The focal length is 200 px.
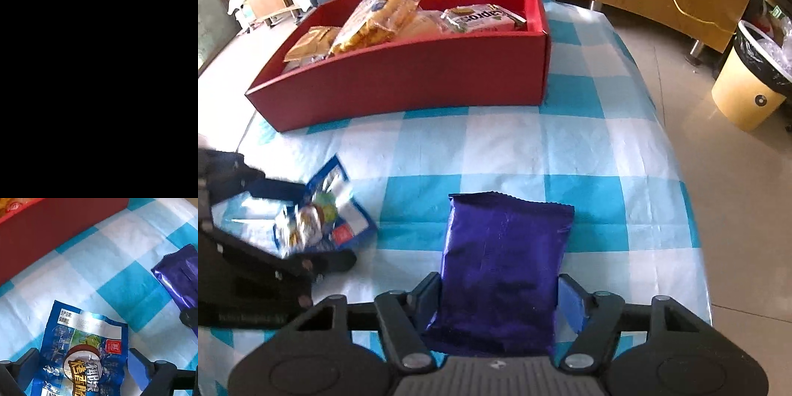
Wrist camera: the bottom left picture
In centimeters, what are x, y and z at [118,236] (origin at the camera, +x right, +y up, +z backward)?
(2.2, 6.8, -21.3)

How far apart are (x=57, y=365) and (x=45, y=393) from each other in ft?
0.07

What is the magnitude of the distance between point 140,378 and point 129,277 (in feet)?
0.35

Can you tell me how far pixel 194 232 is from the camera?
23.0cm

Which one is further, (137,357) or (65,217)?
(65,217)

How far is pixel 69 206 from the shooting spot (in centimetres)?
16.6

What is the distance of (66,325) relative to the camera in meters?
0.15

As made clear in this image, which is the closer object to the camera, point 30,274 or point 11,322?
point 11,322

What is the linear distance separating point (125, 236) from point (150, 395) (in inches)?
7.06

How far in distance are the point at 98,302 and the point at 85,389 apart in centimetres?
7.8

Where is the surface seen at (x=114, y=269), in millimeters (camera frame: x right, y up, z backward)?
(15, 27, -193)

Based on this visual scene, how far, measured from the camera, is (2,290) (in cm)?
17.5

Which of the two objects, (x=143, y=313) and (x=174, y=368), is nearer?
(x=174, y=368)

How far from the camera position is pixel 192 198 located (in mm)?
751

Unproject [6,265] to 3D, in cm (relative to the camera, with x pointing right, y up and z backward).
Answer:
(-8.3, 3.0, -16.4)

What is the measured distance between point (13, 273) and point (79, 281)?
0.07m

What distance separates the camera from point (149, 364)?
0.344 feet

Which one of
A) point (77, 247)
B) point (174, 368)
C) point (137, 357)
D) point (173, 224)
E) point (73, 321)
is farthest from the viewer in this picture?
point (173, 224)

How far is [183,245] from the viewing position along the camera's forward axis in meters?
0.22

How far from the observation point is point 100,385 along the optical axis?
131 mm

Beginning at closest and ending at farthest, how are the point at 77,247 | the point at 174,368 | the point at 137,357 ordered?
the point at 174,368
the point at 137,357
the point at 77,247

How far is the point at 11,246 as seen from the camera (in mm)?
153

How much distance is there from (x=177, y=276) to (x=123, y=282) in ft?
0.17
